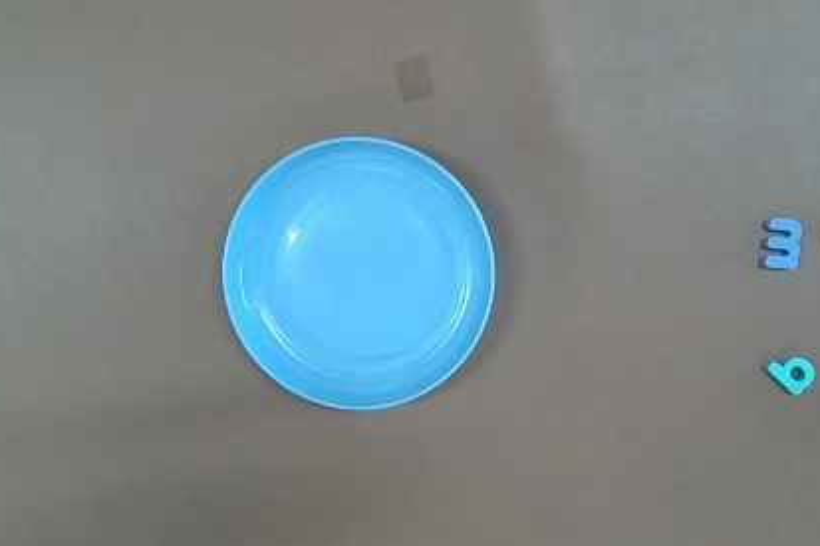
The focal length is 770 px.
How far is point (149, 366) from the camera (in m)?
0.593
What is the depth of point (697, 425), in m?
0.577
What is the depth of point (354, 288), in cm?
57.2
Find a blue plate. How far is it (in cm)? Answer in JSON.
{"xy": [360, 273], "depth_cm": 57.1}
